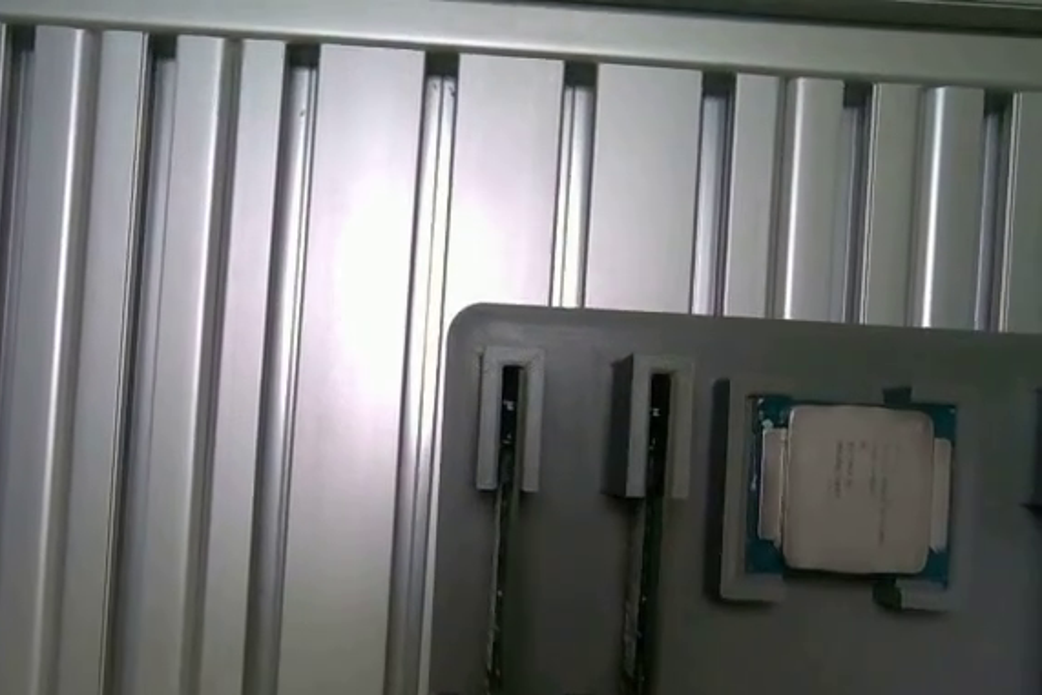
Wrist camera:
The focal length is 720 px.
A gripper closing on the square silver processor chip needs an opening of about 40mm.
